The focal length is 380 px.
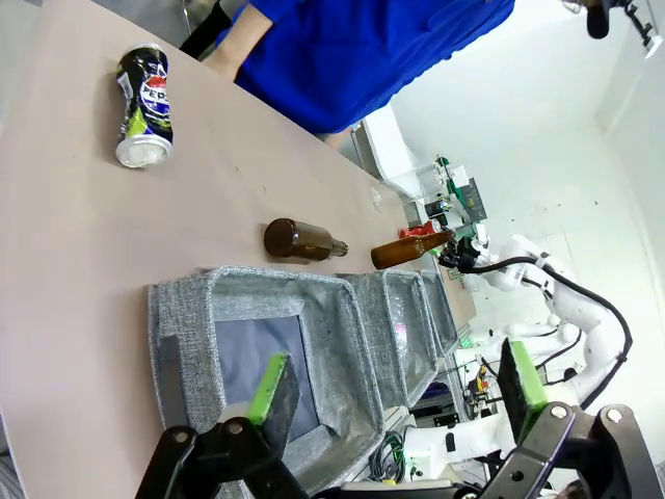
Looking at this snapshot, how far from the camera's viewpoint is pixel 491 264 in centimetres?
110.9

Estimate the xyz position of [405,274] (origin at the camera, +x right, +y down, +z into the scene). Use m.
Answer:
(0.142, 0.039, 0.725)

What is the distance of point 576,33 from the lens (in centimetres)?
183.6

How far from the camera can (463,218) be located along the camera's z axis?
266.4cm

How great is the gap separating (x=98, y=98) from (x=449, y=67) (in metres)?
2.47

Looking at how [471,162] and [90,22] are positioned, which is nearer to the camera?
[90,22]

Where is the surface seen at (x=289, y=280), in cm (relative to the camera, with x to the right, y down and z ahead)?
(-4.6, 2.7, 40.3)

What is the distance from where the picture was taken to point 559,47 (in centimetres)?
200.1

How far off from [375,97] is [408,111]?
2155 millimetres

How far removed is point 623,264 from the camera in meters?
2.75

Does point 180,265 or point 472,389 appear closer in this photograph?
point 180,265

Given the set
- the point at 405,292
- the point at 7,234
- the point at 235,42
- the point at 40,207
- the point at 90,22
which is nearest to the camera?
the point at 7,234

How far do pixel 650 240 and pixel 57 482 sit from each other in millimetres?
3997

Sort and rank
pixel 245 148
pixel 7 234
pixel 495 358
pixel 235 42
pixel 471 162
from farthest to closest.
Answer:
pixel 471 162 → pixel 495 358 → pixel 235 42 → pixel 245 148 → pixel 7 234

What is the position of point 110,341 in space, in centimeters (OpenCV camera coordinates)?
(-18.3, 7.1, 26.8)

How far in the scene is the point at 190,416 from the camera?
0.27 m

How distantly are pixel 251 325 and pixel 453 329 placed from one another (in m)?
0.82

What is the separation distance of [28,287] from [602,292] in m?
3.78

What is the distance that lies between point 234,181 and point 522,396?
455 millimetres

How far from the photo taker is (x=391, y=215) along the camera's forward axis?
112.2cm

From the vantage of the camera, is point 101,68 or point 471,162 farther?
point 471,162

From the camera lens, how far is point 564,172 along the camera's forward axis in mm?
3087

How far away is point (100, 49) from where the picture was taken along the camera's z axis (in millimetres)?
320
